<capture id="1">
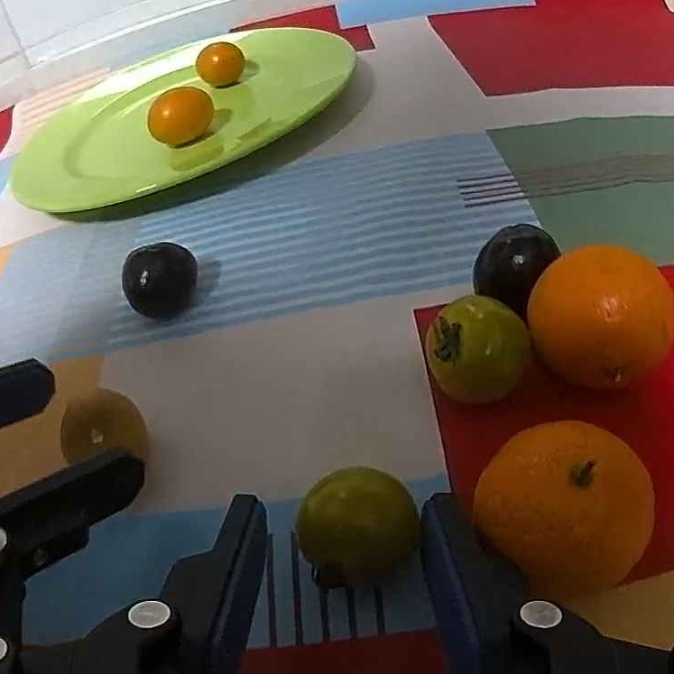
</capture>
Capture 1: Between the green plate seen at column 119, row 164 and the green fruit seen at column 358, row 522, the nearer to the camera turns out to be the green fruit.
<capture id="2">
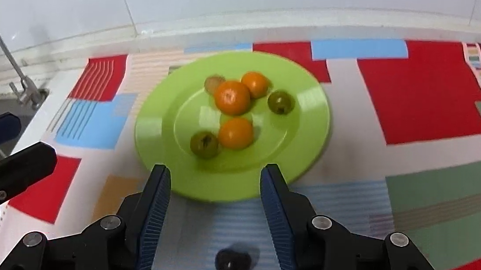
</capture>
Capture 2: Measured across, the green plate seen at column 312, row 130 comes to 21.5 cm.
